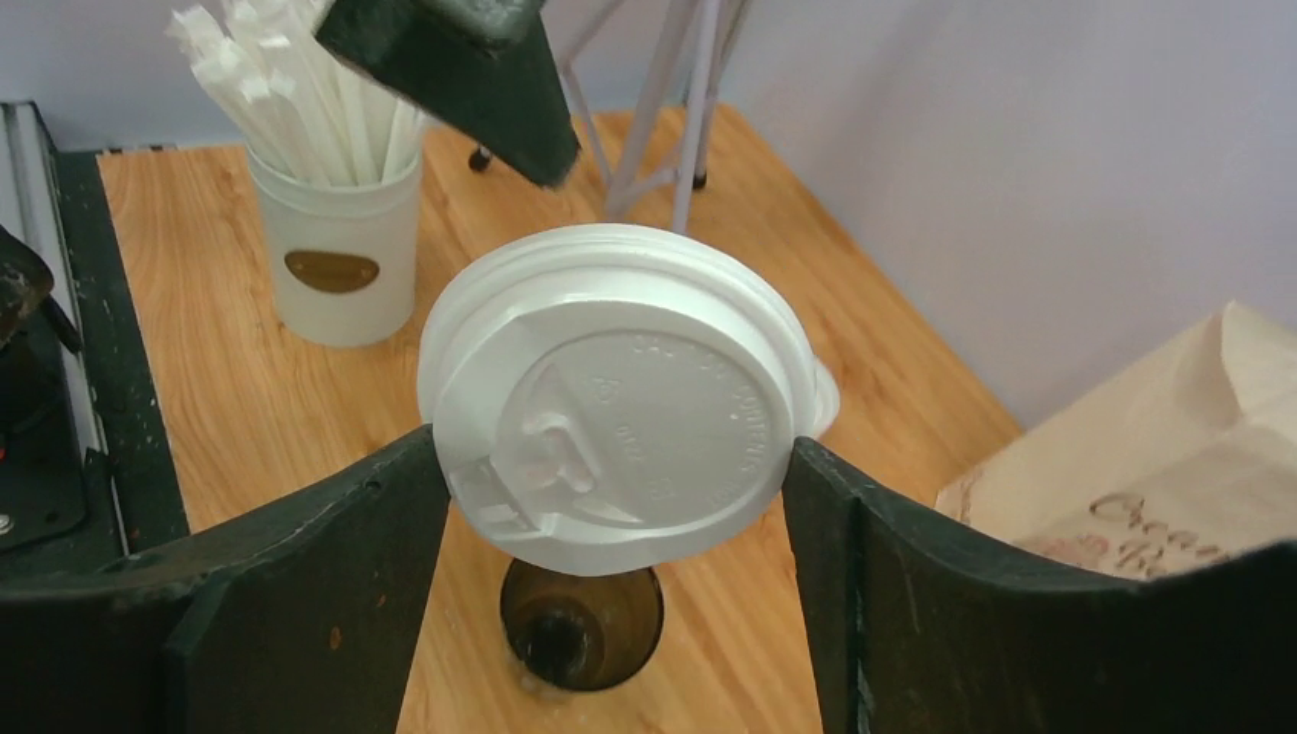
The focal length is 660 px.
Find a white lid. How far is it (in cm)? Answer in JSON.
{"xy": [627, 386], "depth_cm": 13.0}
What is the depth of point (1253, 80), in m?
0.48
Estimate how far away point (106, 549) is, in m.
0.38
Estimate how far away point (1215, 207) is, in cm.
51.2
